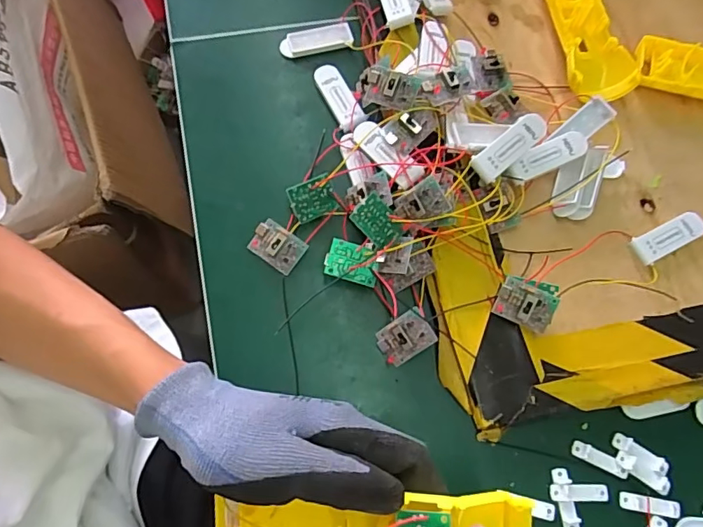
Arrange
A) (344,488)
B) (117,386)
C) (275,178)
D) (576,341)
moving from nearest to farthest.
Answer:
(344,488)
(117,386)
(576,341)
(275,178)

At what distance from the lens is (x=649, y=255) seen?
354mm

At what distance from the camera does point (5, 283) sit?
313mm

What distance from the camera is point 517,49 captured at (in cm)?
41.2

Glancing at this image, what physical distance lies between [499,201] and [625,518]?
212 millimetres

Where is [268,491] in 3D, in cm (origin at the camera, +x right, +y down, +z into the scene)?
(-3.9, 10.7, 24.3)

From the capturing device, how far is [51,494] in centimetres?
33.9

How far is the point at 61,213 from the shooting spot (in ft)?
2.110

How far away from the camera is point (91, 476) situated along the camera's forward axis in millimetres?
351

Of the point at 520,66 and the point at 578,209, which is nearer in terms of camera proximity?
the point at 578,209

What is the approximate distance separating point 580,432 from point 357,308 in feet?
0.541

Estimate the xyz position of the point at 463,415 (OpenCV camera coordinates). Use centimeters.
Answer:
(7.2, 9.8, 33.5)

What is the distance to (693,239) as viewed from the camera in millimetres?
361

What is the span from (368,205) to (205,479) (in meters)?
0.190

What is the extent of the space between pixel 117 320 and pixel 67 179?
47.4 centimetres

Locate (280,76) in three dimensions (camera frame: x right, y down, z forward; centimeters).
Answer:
(-5.8, -15.0, 41.7)

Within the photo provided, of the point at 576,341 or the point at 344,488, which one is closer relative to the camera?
the point at 344,488

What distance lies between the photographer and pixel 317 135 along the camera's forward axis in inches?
15.61

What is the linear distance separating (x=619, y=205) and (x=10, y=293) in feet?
1.327

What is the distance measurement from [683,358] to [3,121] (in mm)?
710

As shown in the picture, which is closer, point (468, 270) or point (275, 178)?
point (468, 270)

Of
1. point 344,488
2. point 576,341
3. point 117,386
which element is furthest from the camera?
point 576,341

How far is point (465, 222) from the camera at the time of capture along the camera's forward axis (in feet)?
1.122
